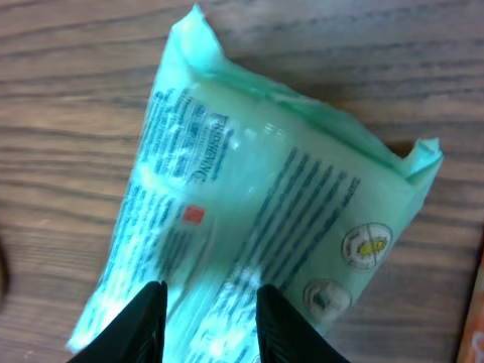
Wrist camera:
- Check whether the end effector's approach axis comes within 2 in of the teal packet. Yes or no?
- yes
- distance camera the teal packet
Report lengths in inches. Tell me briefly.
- Depth: 3.6 in.
